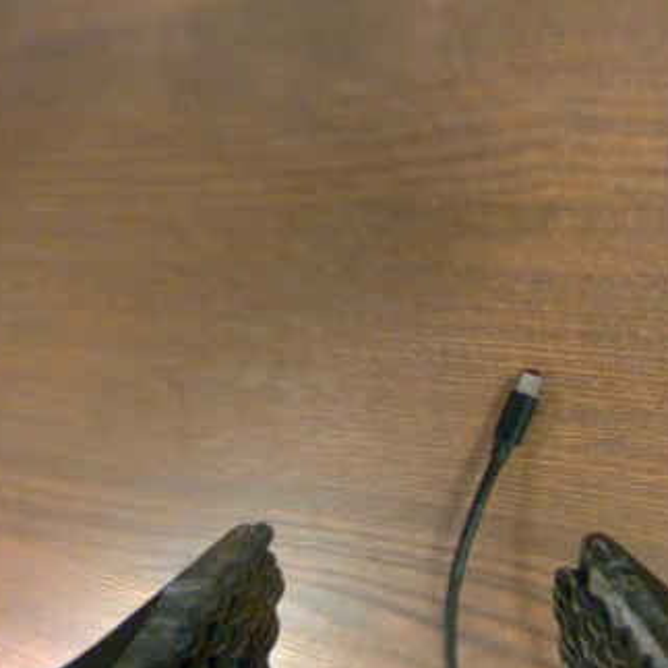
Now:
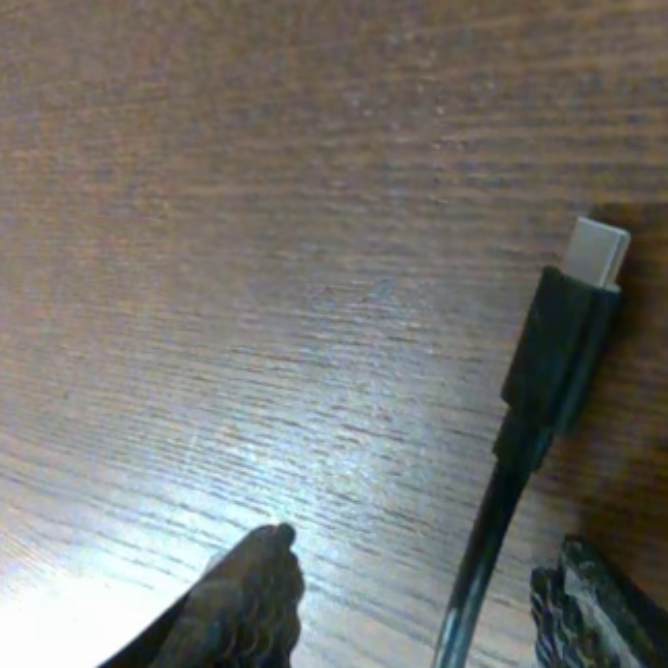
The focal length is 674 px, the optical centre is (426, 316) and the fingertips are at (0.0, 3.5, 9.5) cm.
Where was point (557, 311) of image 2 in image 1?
[513, 402]
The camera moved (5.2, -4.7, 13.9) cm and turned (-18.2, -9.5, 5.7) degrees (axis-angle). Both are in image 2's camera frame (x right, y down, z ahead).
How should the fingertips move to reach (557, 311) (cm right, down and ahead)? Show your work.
Match in image 1: (513, 402)
Lens distortion: small
Without the rotation = (513, 402) rotated by (18.2, 9.5, -5.7) degrees = (630, 169)
Disparity in y = 169 - 311 = -142 px
Pixels from centre = 169 - 316 = -147 px
Depth = (focal length * move down - pixels from centre * move ahead) / disparity = (674 * (-4.7) - (-147) * 13.9) / (-142) = (-3167.8 - (-2043.3)) / (-142) = -1124.5 / (-142) = 7.9 cm
Right of the camera = (x - centre x) * depth / focal length = (557 - 426) * 7.9 / 674 = 1.5 cm
Down from the camera = (y - centre y) * depth / focal length = (311 - 316) * 7.9 / 674 = -0.1 cm
Offset = (right, down, depth) - fingertips = (1.5, -0.1, 7.9) - (0.0, 3.5, 9.5) = (1.5, -3.6, -1.6) cm
Would closing now pinch that exact spot? no
